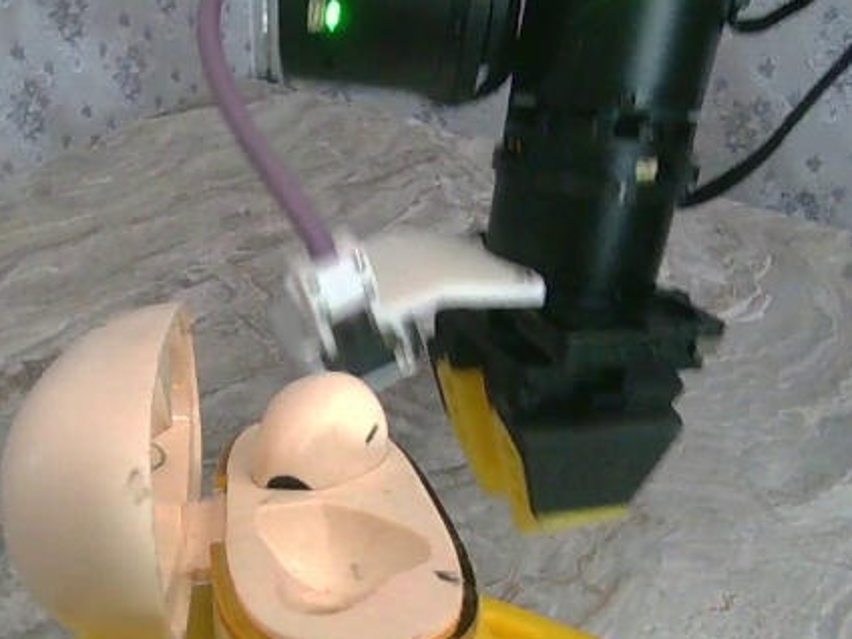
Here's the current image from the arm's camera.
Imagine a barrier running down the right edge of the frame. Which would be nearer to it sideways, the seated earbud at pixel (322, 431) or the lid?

the seated earbud

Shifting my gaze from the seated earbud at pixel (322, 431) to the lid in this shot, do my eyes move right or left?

left

